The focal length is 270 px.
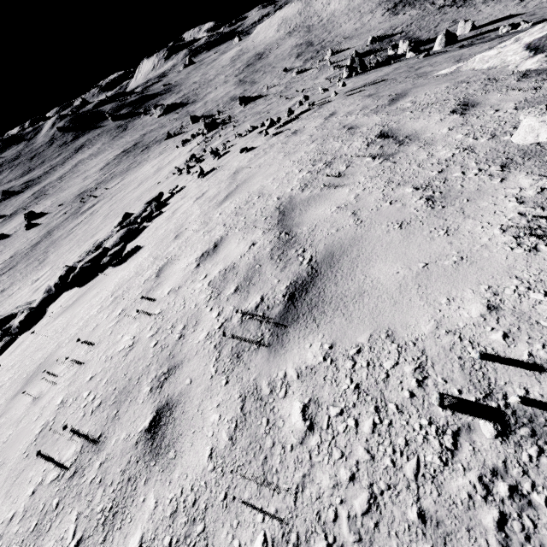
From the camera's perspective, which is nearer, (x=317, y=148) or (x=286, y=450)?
(x=286, y=450)

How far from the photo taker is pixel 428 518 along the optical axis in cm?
101

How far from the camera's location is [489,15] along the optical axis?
29984 mm

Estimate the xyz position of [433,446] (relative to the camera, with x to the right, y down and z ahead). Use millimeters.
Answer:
(680, 734, 1160)

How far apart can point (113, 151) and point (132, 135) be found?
35.9 ft

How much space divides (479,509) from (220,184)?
24.3ft

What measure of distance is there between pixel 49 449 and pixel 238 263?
7.62 ft

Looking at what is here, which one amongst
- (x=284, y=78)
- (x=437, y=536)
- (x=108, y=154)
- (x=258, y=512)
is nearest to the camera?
(x=437, y=536)

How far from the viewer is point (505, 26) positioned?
8984 mm

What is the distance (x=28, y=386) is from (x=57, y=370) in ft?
1.79

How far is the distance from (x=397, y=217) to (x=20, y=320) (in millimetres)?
8669

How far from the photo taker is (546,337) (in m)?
1.27

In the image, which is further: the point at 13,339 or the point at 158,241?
the point at 13,339

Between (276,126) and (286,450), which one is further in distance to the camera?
(276,126)

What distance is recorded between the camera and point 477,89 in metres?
4.28

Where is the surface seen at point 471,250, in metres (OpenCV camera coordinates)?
(1.33, -0.15, 1.84)

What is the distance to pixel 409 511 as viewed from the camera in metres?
1.05

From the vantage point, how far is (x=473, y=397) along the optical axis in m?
1.22

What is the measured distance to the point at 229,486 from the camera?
4.63ft

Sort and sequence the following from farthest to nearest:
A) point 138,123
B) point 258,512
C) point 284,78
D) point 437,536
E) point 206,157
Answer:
1. point 138,123
2. point 284,78
3. point 206,157
4. point 258,512
5. point 437,536

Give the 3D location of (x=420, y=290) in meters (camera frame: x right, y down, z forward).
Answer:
(0.95, 0.11, 1.78)

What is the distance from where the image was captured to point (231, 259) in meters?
3.34

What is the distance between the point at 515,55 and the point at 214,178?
7288mm
